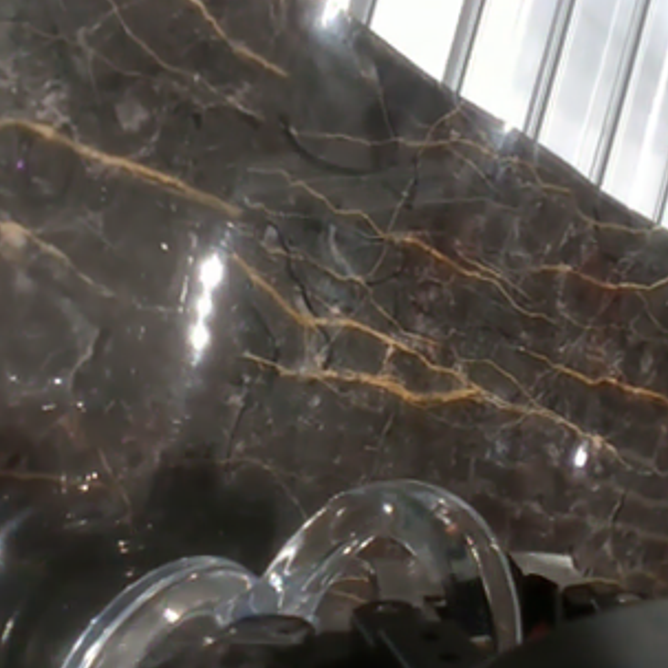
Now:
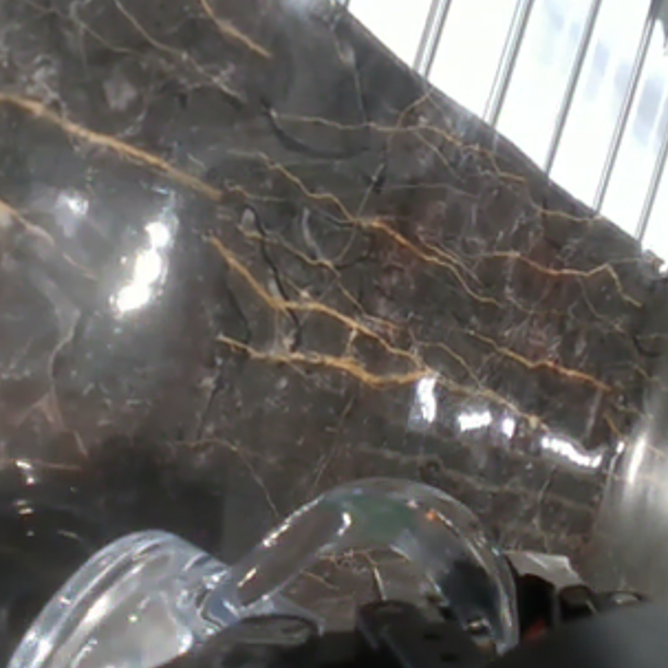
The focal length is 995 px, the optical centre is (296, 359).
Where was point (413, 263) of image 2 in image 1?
[452, 278]
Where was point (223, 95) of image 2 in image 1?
[239, 114]
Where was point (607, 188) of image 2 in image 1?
[667, 199]
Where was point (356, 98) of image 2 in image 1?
[381, 113]
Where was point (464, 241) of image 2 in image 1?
[507, 255]
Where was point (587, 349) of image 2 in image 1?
[654, 366]
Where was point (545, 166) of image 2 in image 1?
[595, 177]
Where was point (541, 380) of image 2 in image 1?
[603, 398]
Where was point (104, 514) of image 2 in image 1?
[131, 532]
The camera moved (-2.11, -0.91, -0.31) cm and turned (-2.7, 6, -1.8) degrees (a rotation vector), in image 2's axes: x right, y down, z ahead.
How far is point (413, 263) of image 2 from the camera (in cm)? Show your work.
Same point in image 1: (452, 278)
Lens distortion: small
Corrected for the turn = (452, 278) rotated by (2.7, -6, 1.8) degrees = (350, 235)
Shift in x = 350 - 413 = -63 px
Pixels from centre = 350 - 296 = 54 px
Depth = (focal length * move right - pixels from centre * move ahead) / shift = (995 * (-2.11) - 54 * (-0.31)) / (-63) = (-2099.45 - (-16.74)) / (-63) = -2082.71 / (-63) = 33.1 cm
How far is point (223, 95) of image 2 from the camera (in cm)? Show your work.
Same point in image 1: (239, 114)
Lens distortion: small
Corrected for the turn = (239, 114) rotated by (2.7, -6, 1.8) degrees = (141, 57)
Shift in x = 141 - 223 = -82 px
Pixels from centre = 141 - 296 = -155 px
Depth = (focal length * move right - pixels from centre * move ahead) / shift = (995 * (-2.11) - (-155) * (-0.31)) / (-82) = (-2099.45 - 48.05) / (-82) = -2147.5 / (-82) = 26.2 cm
